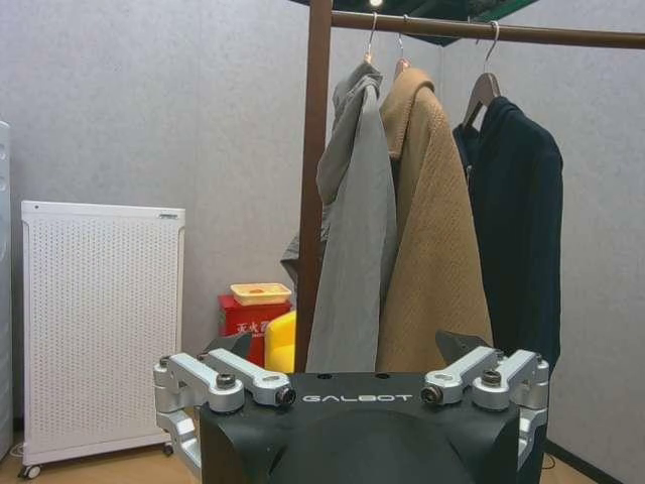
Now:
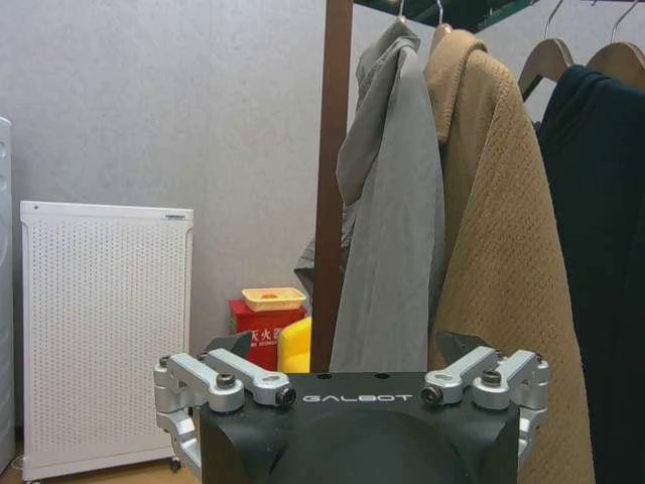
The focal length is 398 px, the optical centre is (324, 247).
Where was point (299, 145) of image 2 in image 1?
[284, 148]
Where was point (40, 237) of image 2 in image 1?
[41, 235]
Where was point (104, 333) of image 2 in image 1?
[101, 325]
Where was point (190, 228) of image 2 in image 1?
[182, 226]
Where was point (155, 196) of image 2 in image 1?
[147, 196]
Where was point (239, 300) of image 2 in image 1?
[228, 295]
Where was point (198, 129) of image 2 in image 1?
[187, 133]
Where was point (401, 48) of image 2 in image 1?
[365, 87]
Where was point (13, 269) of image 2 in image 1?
[11, 266]
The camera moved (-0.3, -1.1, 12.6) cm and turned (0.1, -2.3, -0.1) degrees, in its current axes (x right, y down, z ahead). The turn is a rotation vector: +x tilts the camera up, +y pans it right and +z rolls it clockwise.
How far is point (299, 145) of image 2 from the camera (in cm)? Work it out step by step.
Same point in image 1: (284, 148)
Lens distortion: small
Without the rotation = (284, 148) rotated by (-0.1, 2.3, 0.1) degrees = (300, 149)
Parallax in y = 149 − 145 = 4 px, too small to triangulate
Depth by eye ≈ 207.6 cm
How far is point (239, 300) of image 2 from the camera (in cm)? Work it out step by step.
Same point in image 1: (228, 295)
Lens distortion: small
Without the rotation = (228, 295) rotated by (-0.1, 2.3, 0.1) degrees = (245, 295)
Parallax in x = 245 − 239 = 6 px, too small to triangulate
Depth by eye ≈ 201.9 cm
